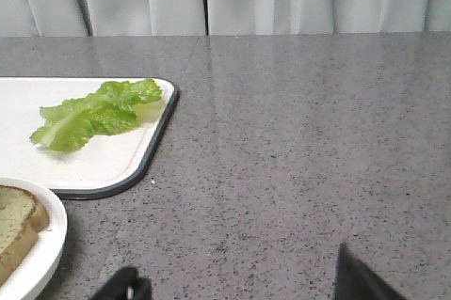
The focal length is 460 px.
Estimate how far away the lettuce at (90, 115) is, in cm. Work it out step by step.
Physical size ≈ 14.4 cm
Endpoints: (30, 138), (160, 90)
Apparent size = √((160 - 30)² + (138 - 90)²) = 139 px
Distance = focal length · physical size / apparent size = 460 · 14.4 / 139 = 47.7 cm
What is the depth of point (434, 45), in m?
0.665
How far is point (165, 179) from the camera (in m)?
0.425
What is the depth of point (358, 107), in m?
0.522
